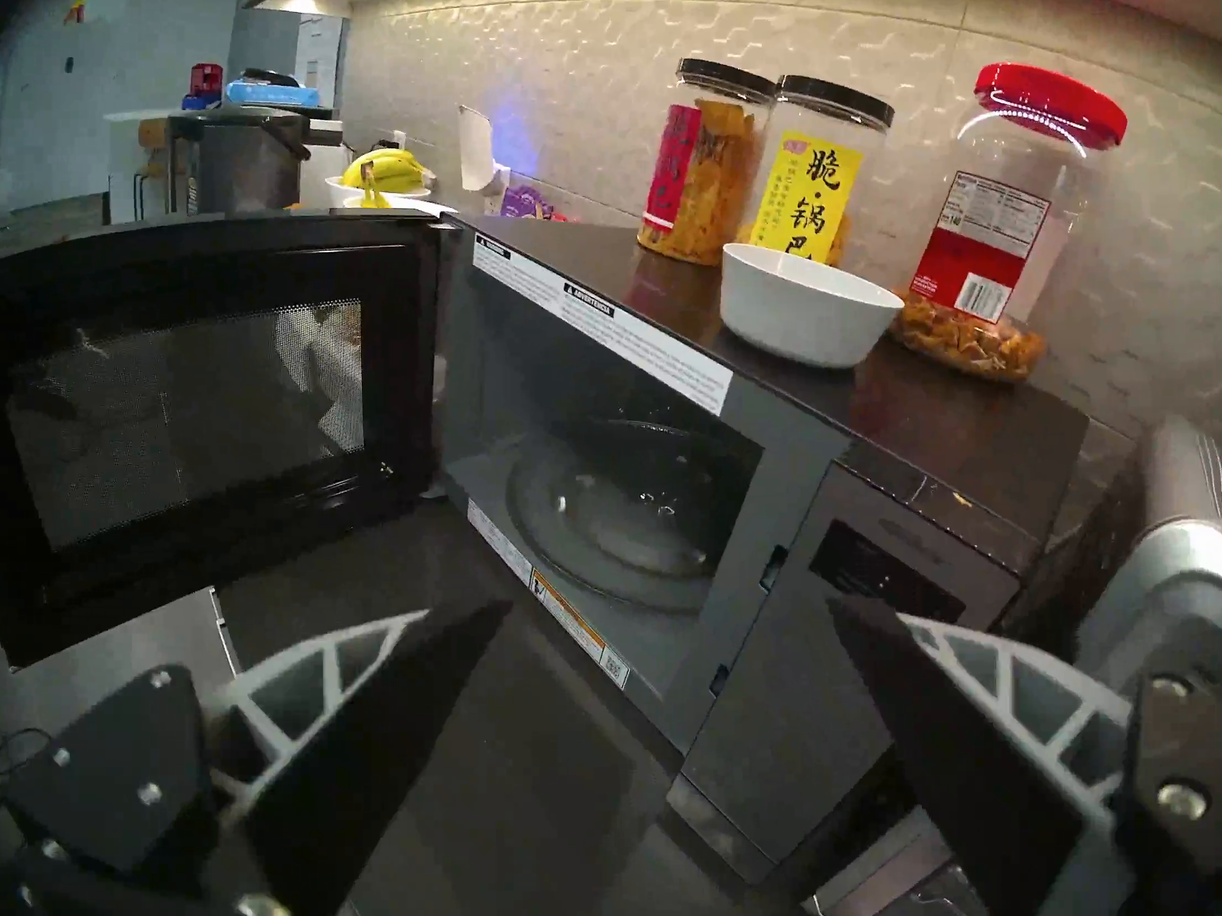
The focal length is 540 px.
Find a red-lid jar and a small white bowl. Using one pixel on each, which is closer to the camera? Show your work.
Red-lid jar: pixel (1035, 132), depth: about 33.5 cm
Small white bowl: pixel (809, 311), depth: about 29.0 cm
Compare the depths: 29.0 < 33.5
Answer: small white bowl
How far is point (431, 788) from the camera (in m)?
0.343
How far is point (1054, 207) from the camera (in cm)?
34.3
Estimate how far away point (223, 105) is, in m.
1.106
